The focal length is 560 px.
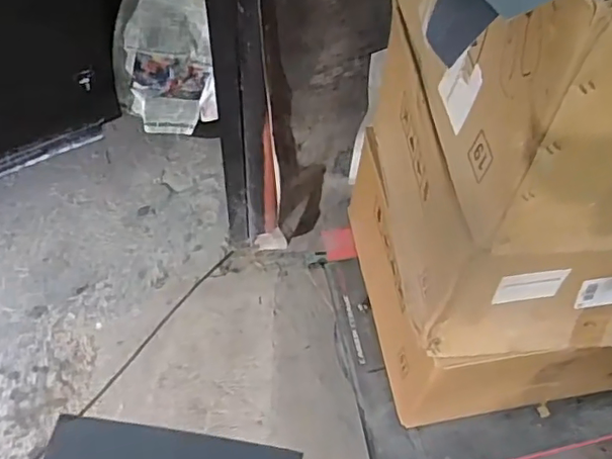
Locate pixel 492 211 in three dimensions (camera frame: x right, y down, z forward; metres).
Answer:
(0.214, -0.021, 0.630)

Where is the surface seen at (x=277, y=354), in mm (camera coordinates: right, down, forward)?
(-71, 326, 1530)

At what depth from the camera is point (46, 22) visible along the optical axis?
1.420 meters

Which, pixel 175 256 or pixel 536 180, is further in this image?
pixel 175 256

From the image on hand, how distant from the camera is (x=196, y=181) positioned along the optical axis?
1.896 m

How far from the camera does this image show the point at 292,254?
1.680m

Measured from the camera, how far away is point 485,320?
87.8 centimetres

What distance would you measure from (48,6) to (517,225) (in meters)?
1.300

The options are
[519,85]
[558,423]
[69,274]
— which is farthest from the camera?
[69,274]

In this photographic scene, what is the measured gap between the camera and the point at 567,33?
440mm

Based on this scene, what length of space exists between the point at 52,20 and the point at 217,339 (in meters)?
0.930

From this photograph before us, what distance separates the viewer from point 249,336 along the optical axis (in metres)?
1.597

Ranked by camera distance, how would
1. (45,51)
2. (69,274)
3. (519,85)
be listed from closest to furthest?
(519,85)
(45,51)
(69,274)

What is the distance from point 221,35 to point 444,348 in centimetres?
70.1

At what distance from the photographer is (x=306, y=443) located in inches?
54.48

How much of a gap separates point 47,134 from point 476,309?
1249mm

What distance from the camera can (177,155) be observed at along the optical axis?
201.7 centimetres

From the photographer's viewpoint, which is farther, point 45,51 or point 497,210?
point 45,51

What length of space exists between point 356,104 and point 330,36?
0.830ft

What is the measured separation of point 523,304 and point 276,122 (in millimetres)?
614

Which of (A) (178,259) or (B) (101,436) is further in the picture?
(A) (178,259)

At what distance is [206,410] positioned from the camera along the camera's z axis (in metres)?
1.455

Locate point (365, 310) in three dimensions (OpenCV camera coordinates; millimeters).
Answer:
(139, 184, 1299)
